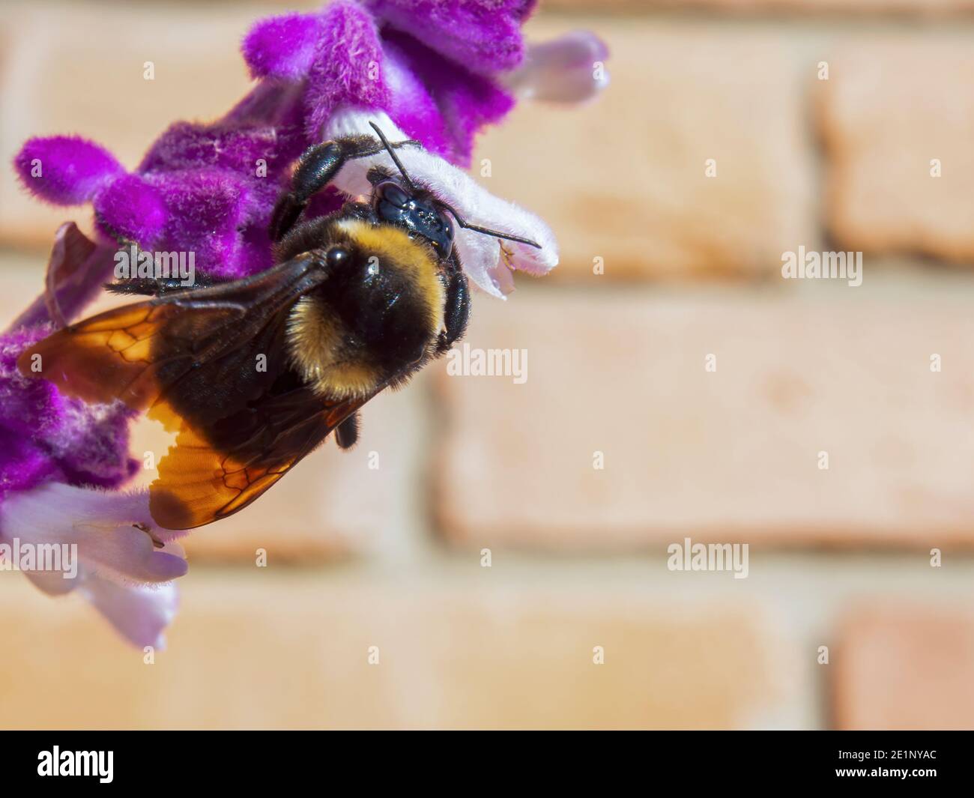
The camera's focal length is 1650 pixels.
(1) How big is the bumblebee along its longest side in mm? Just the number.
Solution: 21
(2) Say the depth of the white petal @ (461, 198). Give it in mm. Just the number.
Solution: 94
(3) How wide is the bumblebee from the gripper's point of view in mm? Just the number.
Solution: 12
